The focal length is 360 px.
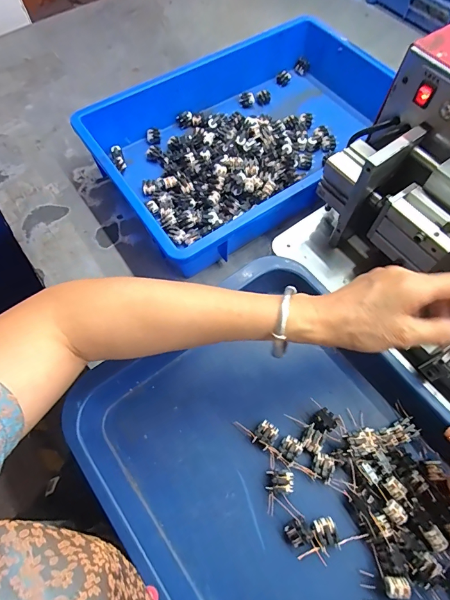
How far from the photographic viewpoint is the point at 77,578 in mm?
201

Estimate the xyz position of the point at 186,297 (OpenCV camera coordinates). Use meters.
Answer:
(-0.030, -0.002, 0.279)

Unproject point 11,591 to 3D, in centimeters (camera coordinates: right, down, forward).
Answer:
(-10.6, 14.5, 17.9)

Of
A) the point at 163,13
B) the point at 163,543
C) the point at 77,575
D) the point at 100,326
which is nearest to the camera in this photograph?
the point at 77,575

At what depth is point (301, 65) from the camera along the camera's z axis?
0.623 meters

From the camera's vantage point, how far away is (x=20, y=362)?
0.775 ft

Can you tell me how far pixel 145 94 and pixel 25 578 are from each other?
1.827 feet

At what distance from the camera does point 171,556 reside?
0.314 metres

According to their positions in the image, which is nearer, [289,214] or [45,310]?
[45,310]

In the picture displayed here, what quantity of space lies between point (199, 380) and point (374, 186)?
266 mm

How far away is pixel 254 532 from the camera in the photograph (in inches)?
12.71

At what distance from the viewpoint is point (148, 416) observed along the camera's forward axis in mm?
365

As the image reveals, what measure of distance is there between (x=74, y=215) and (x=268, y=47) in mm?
405

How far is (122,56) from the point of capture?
0.672m

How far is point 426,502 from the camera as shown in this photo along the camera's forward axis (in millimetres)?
317

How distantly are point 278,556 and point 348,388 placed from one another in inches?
6.54

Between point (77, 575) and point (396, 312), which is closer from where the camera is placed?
point (77, 575)

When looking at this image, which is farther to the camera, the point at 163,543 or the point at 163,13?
the point at 163,13

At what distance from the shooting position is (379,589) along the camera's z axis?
30.2 centimetres

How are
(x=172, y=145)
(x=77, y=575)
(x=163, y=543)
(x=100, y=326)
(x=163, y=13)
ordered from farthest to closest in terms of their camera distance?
(x=163, y=13) → (x=172, y=145) → (x=163, y=543) → (x=100, y=326) → (x=77, y=575)

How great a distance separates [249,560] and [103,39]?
856 millimetres

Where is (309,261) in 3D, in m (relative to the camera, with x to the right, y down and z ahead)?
(0.102, -0.046, 0.437)

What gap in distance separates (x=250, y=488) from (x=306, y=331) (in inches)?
6.55
